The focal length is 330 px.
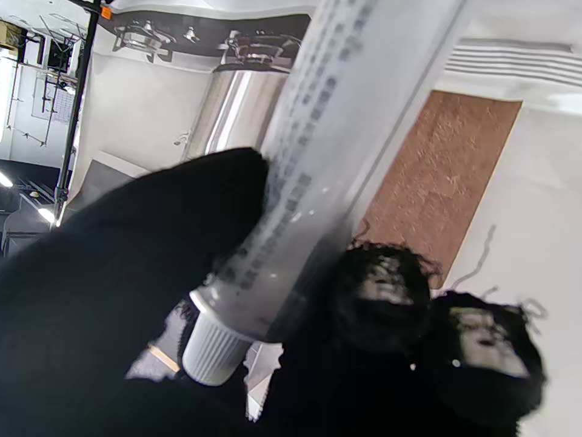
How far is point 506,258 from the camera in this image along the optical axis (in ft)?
1.392

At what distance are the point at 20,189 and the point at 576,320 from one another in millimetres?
6207

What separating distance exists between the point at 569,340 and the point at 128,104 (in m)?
1.006

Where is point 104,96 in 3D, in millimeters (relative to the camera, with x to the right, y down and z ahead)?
(-517, -336, 926)

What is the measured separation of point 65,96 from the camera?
17.188 feet

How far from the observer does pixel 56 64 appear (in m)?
5.148

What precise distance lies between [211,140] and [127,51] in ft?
1.425

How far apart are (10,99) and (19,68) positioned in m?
0.488

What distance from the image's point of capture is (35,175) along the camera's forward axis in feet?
16.545

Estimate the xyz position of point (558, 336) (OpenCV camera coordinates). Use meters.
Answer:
(0.324, 0.143, 0.392)

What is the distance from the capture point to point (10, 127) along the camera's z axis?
5.035 m

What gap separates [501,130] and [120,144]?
865 millimetres

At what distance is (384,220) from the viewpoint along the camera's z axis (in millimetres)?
497

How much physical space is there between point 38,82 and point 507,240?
6610mm

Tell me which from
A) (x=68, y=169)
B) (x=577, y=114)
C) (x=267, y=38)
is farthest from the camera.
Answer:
(x=68, y=169)

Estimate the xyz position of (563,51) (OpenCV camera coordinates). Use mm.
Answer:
(329, -201, 403)

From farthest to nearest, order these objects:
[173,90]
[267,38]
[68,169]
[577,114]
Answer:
[68,169] > [173,90] > [267,38] > [577,114]

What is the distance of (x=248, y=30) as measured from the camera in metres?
0.672

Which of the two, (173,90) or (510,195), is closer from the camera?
(510,195)

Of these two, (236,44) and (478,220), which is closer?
(478,220)

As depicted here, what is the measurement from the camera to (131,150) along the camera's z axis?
86.3 centimetres

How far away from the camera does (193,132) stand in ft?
2.377

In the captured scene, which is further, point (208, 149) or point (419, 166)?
point (208, 149)
